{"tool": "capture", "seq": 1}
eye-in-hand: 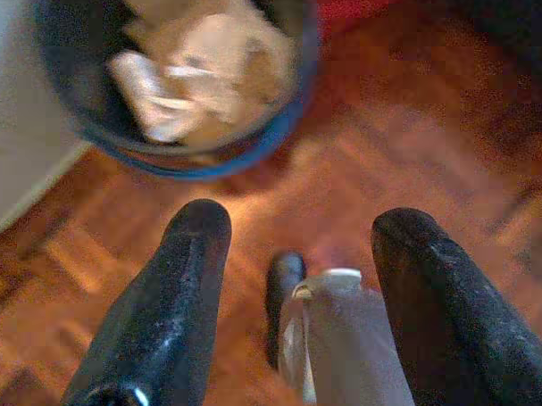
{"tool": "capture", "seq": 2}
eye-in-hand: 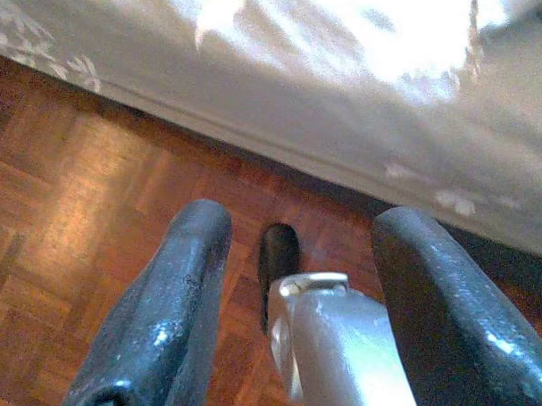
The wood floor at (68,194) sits 67.1 cm from the camera.
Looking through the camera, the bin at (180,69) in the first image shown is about 52.1 cm away.
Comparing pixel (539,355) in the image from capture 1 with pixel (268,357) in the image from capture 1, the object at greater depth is pixel (268,357) in the image from capture 1.
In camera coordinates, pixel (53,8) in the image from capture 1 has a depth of 42.3 cm.
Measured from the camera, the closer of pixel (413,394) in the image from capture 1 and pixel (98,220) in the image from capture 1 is pixel (413,394) in the image from capture 1.
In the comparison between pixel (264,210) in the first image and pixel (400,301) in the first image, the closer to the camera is pixel (400,301) in the first image.
